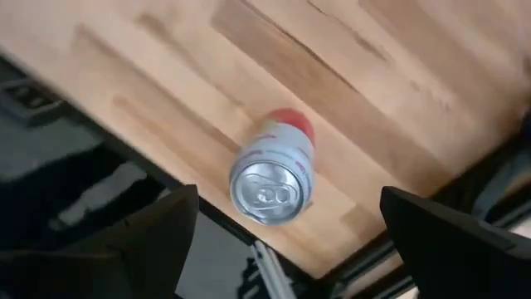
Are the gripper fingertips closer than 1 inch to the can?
no
